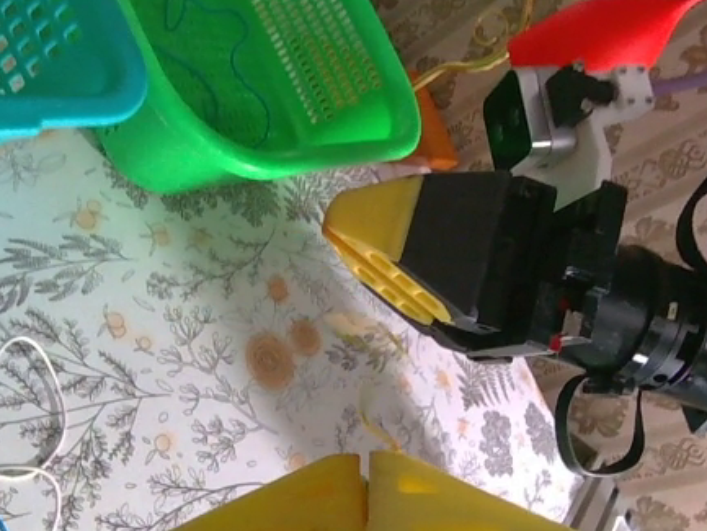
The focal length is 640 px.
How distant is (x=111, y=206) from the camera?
0.369 m

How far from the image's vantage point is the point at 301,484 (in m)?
0.082

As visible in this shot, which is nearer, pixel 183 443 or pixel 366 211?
pixel 366 211

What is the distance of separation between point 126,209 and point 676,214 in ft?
1.728

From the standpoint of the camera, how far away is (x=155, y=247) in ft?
1.251

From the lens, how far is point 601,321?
0.239 m

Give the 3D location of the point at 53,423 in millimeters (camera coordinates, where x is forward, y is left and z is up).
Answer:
(296, 140, -74)

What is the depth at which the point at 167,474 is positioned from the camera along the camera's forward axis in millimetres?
328

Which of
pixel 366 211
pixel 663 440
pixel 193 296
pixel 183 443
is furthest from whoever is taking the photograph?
pixel 663 440

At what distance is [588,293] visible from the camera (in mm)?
222

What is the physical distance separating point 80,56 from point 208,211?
15.8 centimetres

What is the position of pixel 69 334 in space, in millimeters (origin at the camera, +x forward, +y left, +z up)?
(319, 143, -34)

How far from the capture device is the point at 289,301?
1.472 ft

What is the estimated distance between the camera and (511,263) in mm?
240

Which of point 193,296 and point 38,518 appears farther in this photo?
point 193,296

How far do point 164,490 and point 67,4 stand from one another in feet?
0.779

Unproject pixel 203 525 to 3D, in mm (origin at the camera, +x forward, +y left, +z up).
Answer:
(72, 17, -29)

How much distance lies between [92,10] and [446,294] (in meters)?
0.200

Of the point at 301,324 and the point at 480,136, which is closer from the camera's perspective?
the point at 301,324

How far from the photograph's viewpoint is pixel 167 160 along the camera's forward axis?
0.346 meters

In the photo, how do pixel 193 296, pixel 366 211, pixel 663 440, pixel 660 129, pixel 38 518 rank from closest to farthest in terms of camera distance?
pixel 366 211 → pixel 38 518 → pixel 193 296 → pixel 660 129 → pixel 663 440

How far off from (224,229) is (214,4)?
0.696 feet

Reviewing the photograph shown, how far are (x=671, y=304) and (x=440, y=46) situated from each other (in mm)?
565
